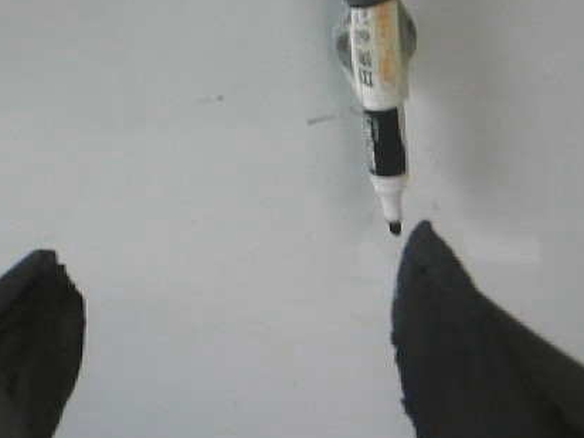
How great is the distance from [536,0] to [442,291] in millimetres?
187

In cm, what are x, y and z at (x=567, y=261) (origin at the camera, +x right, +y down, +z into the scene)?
(11.9, 1.7, 31.8)

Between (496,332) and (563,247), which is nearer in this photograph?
(496,332)

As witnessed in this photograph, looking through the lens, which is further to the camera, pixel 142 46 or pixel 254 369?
pixel 254 369

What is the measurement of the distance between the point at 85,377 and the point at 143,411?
0.036 m

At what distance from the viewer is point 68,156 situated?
0.289m

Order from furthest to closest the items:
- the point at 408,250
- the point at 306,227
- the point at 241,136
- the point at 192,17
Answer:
1. the point at 306,227
2. the point at 241,136
3. the point at 192,17
4. the point at 408,250

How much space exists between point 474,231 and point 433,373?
0.212 m

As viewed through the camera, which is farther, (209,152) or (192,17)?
(209,152)

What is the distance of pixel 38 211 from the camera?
0.999 ft

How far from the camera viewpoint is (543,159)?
0.951 feet

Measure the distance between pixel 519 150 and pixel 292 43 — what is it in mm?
102

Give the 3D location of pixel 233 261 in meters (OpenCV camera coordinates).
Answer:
(-0.027, 0.019, 0.319)

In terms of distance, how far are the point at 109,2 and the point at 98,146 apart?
63 millimetres

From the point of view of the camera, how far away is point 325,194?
0.984 feet

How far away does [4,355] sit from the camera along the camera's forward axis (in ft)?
0.292

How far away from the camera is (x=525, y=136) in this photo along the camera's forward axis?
0.284m

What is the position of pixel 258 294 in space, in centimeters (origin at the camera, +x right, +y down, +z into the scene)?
(-1.6, 3.5, 33.0)

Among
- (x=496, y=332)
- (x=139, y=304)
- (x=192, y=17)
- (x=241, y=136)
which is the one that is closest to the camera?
(x=496, y=332)

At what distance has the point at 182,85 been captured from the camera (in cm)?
27.1

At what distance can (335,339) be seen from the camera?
0.344 m

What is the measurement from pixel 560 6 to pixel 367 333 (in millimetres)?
169

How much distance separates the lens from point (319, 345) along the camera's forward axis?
346mm
